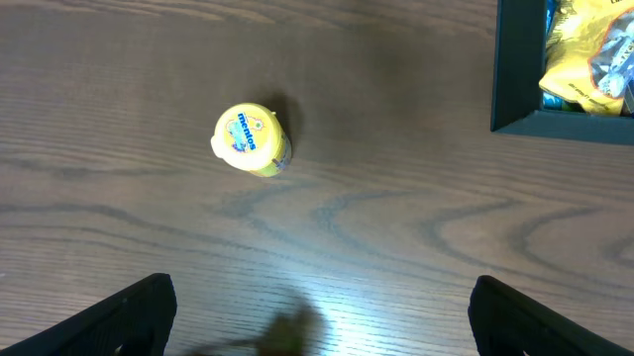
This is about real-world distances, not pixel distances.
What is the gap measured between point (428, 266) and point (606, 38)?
0.830 feet

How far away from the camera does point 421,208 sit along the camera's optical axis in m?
0.34

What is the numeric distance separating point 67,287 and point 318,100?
0.35 m

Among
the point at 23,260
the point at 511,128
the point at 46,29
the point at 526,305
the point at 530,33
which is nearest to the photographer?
the point at 526,305

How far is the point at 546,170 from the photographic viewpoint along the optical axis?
34.0 centimetres

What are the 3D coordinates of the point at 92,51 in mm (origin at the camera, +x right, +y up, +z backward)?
(-267, 150, -375)

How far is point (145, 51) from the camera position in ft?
1.22

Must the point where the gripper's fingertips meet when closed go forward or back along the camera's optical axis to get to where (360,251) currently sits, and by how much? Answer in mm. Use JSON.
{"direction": "forward", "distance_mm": 246}

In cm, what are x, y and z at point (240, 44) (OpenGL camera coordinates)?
(-9.1, 15.4, -36.9)

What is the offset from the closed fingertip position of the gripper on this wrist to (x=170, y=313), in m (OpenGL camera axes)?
(-0.043, -0.007, 0.000)

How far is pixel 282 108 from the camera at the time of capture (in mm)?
360

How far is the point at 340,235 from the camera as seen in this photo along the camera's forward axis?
1.127 ft

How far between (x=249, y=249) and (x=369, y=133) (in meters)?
0.18

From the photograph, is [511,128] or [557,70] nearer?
[557,70]

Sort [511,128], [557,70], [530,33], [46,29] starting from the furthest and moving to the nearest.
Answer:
[46,29]
[511,128]
[530,33]
[557,70]

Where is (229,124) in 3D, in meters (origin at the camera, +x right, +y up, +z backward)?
(-0.074, 0.045, -0.265)

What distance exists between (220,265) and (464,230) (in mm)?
262

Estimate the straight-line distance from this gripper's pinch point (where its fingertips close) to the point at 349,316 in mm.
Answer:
266

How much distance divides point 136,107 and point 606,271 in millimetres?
537

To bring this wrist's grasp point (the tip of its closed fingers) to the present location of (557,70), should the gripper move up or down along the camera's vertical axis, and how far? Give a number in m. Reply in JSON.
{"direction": "up", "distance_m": 0.122}

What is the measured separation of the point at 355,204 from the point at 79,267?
1.023ft

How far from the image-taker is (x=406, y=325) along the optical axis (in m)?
0.33

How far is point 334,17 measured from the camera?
0.37 metres

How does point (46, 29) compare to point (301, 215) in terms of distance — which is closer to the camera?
point (301, 215)

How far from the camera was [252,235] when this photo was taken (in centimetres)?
34.8

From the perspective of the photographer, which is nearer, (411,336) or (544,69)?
(544,69)

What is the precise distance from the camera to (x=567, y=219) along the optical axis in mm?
334
